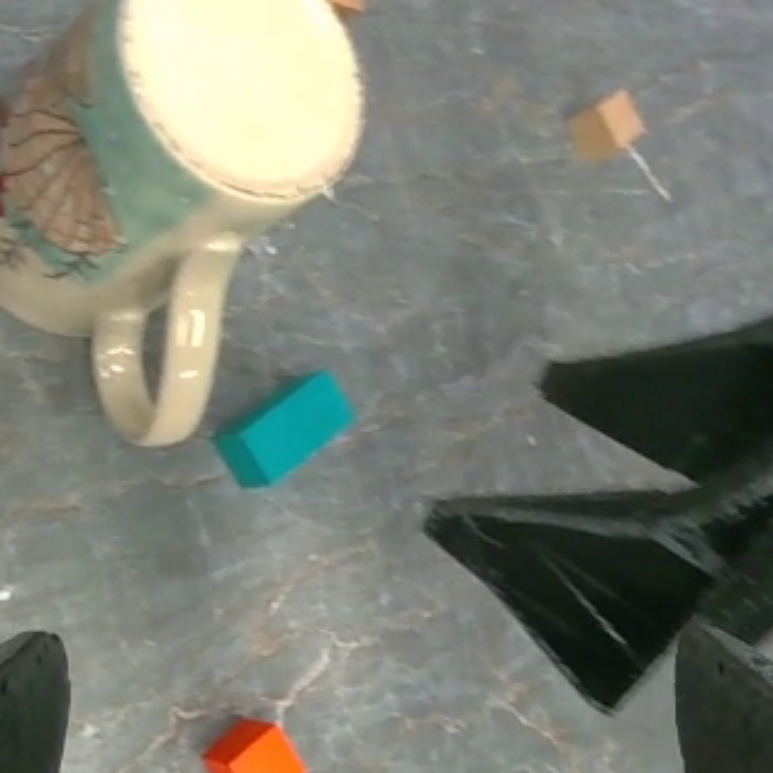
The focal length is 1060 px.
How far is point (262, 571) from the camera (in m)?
0.43
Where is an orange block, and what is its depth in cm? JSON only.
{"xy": [252, 762], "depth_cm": 39.6}
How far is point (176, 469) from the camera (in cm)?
41.1
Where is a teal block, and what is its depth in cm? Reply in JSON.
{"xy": [267, 445], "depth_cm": 40.8}
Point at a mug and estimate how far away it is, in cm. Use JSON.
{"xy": [171, 130], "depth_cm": 26.4}
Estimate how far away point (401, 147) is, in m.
0.49
